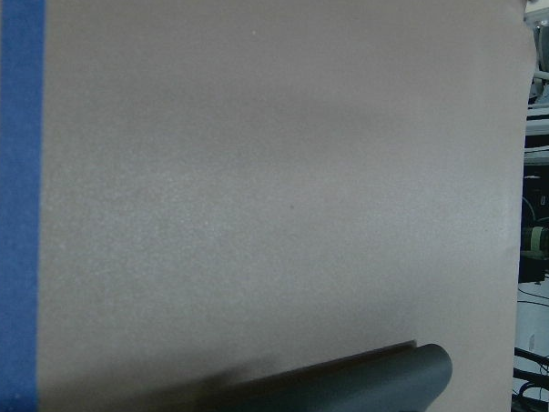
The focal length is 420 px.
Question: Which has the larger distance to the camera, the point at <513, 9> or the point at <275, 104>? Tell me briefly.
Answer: The point at <513, 9>, I'd say.

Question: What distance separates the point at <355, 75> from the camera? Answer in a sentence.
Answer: It's 8.2 inches away.

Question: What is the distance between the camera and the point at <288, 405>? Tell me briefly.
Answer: Approximately 6.4 inches.

